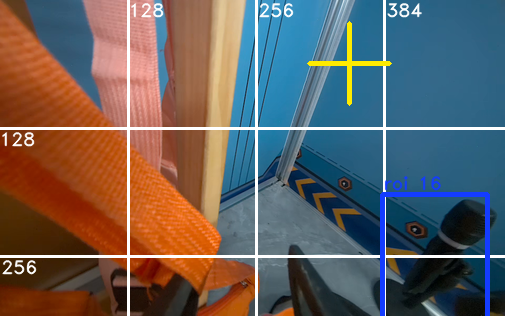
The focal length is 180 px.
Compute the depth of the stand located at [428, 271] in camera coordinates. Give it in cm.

32.9

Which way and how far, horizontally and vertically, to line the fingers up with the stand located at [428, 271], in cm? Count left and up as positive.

(-33.9, -24.1)

